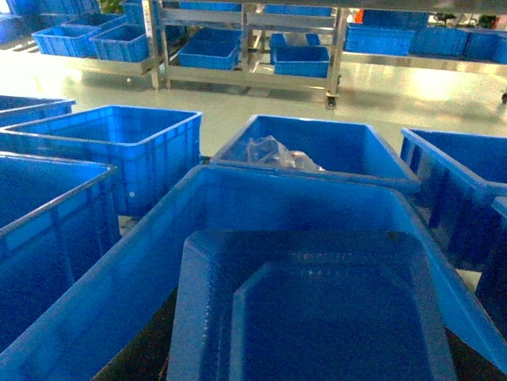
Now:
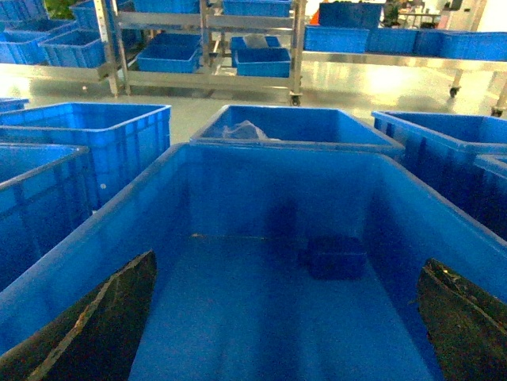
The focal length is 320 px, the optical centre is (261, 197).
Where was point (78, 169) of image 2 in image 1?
[108, 187]
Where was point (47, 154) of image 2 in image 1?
[83, 171]
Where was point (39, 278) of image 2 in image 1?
[55, 319]
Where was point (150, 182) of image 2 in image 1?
[164, 213]
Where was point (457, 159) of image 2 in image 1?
[476, 198]
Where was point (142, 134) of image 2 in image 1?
[171, 144]
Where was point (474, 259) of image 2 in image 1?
[454, 326]
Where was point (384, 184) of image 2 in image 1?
[392, 222]
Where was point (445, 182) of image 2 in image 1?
[463, 217]
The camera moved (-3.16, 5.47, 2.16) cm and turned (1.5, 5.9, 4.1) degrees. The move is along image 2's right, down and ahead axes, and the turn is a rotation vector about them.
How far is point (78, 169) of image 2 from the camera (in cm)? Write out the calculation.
In image 1: (108, 187)
Lens distortion: small
Corrected for the turn = (108, 187) rotated by (-1.5, -5.9, -4.1) degrees = (65, 208)
Shift in y = 208 - 169 = 39 px
Pixels from centre = 208 - 197 = 11 px
Depth = (focal length × move down - pixels from centre × move ahead) / shift = (320 × 5.47 - 11 × 2.16) / 39 = (1750.4 - 23.76) / 39 = 1726.64 / 39 = 44.3 cm
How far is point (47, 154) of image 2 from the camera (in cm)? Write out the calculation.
In image 1: (83, 171)
Lens distortion: small
Corrected for the turn = (83, 171) rotated by (-1.5, -5.9, -4.1) degrees = (36, 193)
Shift in y = 193 - 154 = 39 px
Pixels from centre = 193 - 197 = -4 px
Depth = (focal length × move down - pixels from centre × move ahead) / shift = (320 × 5.47 - (-4) × 2.16) / 39 = (1750.4 - (-8.64)) / 39 = 1759.04 / 39 = 45.1 cm
